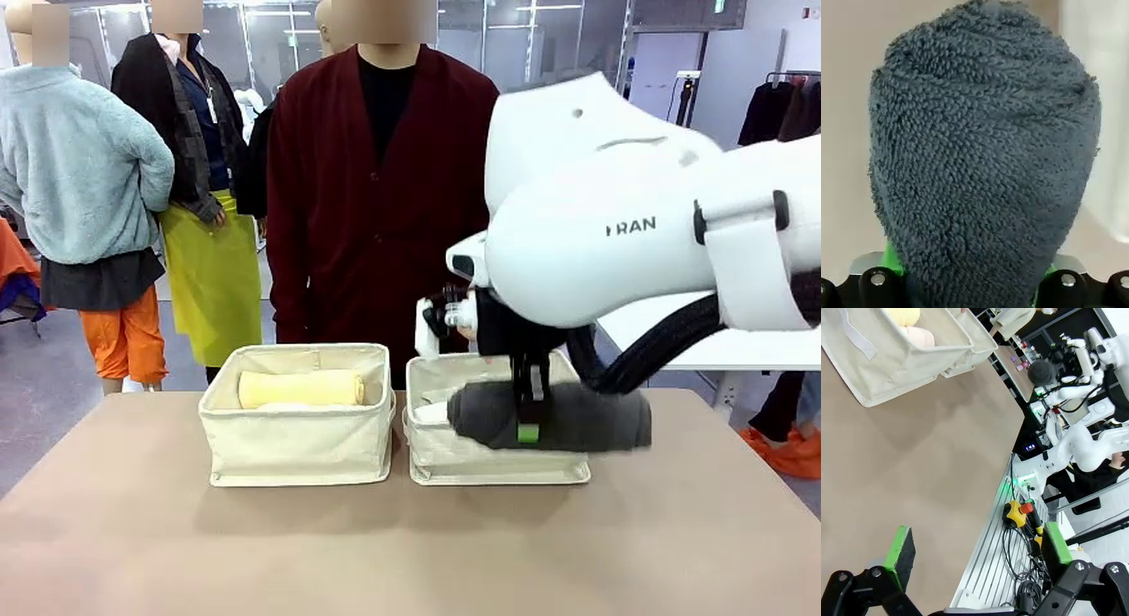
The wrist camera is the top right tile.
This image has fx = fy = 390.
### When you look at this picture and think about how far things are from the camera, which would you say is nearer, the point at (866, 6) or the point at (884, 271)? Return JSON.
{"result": "point at (884, 271)"}

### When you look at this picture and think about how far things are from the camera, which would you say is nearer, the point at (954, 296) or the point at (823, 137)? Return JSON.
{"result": "point at (954, 296)"}

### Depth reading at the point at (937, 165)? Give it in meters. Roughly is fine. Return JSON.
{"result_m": 0.10}

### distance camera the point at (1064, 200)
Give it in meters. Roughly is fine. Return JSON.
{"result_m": 0.10}

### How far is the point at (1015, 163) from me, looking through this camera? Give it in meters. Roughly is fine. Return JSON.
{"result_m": 0.09}

